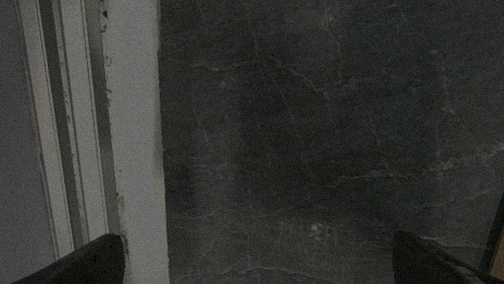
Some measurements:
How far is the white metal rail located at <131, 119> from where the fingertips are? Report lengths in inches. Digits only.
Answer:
2.5
